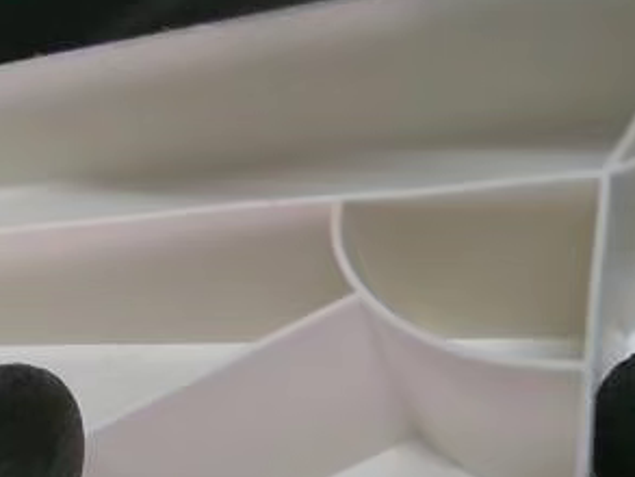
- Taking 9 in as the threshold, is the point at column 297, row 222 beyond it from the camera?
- No.
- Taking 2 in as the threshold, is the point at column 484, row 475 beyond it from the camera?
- Yes.
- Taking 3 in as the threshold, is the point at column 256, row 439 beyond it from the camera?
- Yes.
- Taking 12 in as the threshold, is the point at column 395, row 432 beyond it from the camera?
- No.
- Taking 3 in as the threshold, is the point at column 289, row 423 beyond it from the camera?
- Yes.
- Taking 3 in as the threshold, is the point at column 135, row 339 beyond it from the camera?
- Yes.
